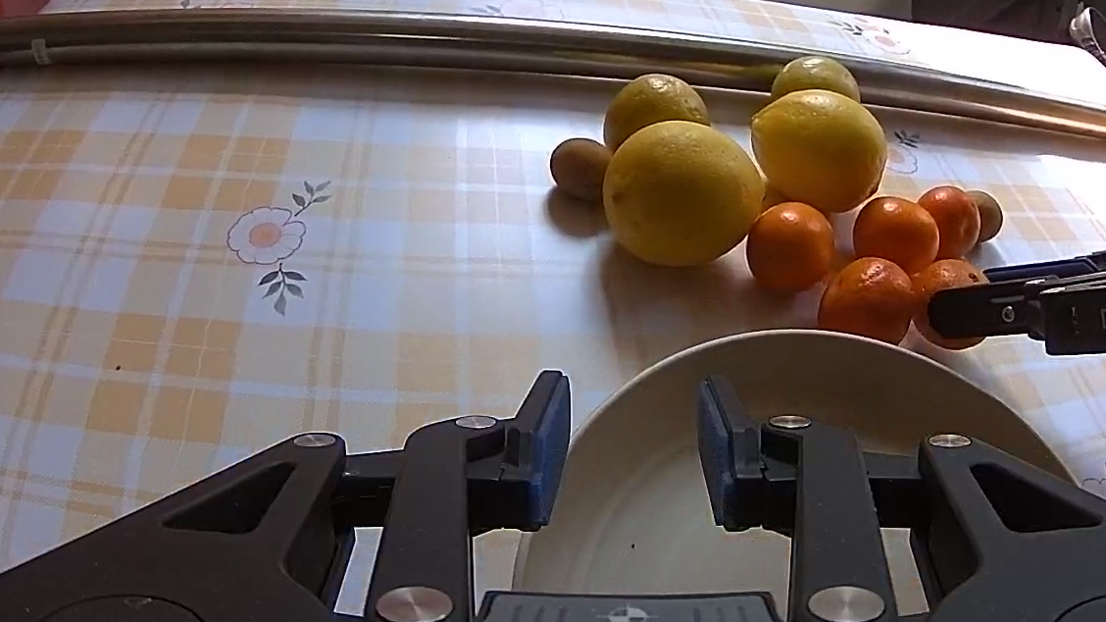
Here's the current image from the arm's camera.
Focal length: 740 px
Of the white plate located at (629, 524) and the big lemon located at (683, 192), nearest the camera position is the white plate.
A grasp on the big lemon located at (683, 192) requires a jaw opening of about 57 mm.
